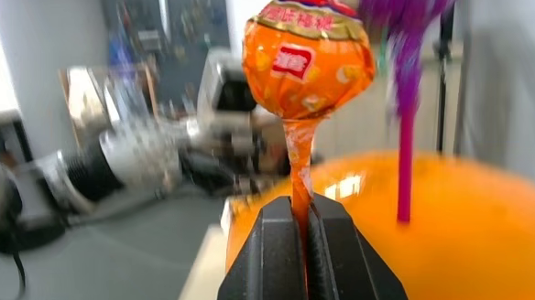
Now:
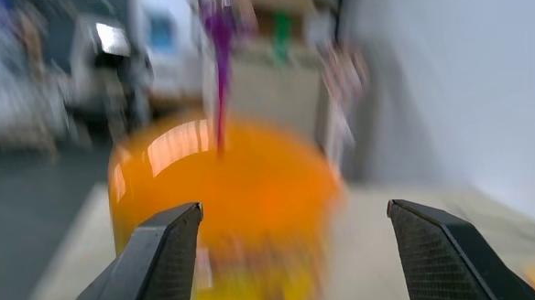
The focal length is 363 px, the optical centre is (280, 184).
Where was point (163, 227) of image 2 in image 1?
on the gripper
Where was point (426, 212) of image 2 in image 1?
on the gripper
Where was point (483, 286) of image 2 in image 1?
on the gripper
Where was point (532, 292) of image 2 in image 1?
on the gripper
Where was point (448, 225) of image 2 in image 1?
on the gripper
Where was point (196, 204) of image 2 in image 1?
on the gripper
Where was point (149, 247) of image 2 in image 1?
on the gripper
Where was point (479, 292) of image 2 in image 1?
on the gripper
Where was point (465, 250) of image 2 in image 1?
on the gripper
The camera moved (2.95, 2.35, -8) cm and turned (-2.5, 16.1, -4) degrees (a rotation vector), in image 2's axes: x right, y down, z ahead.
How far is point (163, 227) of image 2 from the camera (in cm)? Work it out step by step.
Same point in image 1: it moves with the camera, so can't triangulate
Depth: about 7.9 cm
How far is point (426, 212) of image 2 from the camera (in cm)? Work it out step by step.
Same point in image 1: it moves with the camera, so can't triangulate
Depth: about 8.6 cm
